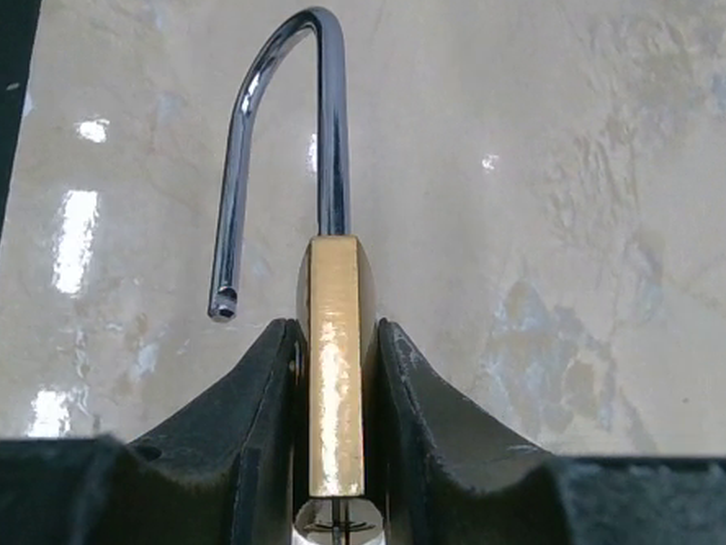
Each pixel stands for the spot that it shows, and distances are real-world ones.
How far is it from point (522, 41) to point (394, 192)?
0.443 ft

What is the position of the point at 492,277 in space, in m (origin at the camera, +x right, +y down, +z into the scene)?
(0.070, 0.002, 0.350)

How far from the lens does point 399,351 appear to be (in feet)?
0.381

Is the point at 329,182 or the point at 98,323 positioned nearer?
the point at 329,182

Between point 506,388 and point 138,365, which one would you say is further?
point 506,388

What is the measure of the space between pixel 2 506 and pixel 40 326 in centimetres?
29.1

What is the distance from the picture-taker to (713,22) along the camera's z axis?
435 mm

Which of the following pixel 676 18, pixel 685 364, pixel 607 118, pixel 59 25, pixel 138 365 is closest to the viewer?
pixel 138 365

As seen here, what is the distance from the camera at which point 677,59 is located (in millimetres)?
419

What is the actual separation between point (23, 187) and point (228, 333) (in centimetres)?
12.2

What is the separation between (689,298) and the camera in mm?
375

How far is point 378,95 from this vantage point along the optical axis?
361mm

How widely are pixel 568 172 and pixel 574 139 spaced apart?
23 mm

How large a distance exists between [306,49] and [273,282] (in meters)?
0.136

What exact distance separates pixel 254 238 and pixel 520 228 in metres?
0.147

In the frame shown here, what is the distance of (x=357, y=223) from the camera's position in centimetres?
34.0

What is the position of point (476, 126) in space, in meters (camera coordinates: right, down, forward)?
(0.065, -0.084, 0.371)

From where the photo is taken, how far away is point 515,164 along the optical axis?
1.215ft

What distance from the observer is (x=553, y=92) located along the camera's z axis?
0.390 metres

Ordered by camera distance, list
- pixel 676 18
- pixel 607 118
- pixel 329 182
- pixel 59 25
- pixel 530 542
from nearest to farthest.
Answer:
1. pixel 530 542
2. pixel 329 182
3. pixel 59 25
4. pixel 607 118
5. pixel 676 18

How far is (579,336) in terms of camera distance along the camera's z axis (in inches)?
13.89

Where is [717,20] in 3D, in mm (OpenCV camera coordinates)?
(241, -171, 436)

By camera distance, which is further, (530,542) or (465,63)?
(465,63)
